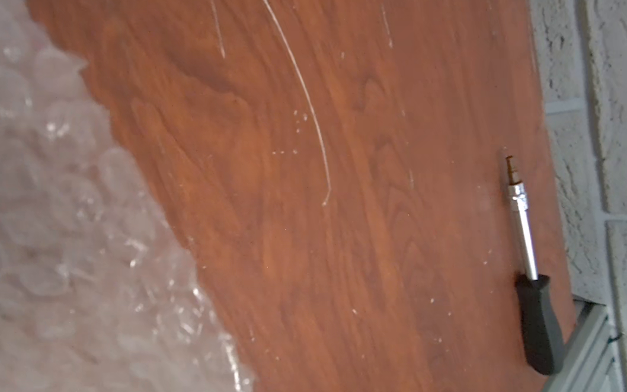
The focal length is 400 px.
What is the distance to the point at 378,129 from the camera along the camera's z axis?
222mm

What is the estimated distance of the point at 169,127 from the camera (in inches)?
5.51

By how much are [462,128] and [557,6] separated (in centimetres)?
17.9

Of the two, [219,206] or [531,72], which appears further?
[531,72]

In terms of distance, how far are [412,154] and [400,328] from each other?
9.5cm

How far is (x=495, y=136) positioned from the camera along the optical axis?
0.312 meters

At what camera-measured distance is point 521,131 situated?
0.340m

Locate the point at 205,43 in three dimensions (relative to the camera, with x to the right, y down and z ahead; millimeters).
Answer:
(-42, -54, 150)

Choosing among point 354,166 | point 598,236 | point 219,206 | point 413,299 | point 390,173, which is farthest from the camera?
point 598,236

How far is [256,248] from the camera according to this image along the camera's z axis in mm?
168

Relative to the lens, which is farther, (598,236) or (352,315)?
(598,236)

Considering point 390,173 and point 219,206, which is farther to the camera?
point 390,173

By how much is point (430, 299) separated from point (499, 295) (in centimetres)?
9.4

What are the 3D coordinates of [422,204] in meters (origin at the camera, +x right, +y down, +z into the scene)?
(0.063, 0.006, 0.252)

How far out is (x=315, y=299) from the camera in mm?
193

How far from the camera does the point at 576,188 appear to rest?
1.454 ft

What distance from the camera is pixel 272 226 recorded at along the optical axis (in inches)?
6.84

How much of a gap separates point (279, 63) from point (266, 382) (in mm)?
132

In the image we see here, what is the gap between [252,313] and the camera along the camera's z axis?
16.8 cm

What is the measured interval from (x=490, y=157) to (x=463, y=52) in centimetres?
7.4

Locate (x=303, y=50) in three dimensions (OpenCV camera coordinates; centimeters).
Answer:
(-0.6, -6.1, 18.4)

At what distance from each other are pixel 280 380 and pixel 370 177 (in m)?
0.106

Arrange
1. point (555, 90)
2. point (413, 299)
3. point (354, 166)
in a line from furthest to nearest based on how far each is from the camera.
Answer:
point (555, 90), point (413, 299), point (354, 166)
